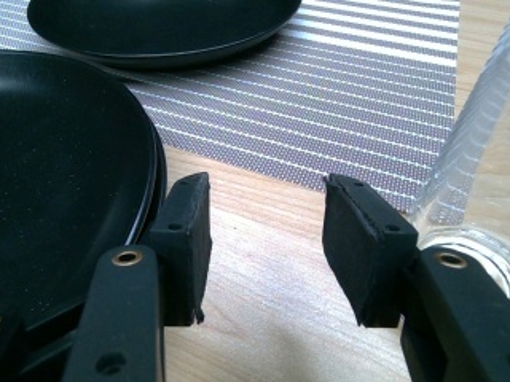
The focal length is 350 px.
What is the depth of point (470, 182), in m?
0.174
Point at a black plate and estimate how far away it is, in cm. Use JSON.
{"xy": [131, 34], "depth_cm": 26.8}
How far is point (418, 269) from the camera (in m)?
0.069
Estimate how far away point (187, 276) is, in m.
0.075
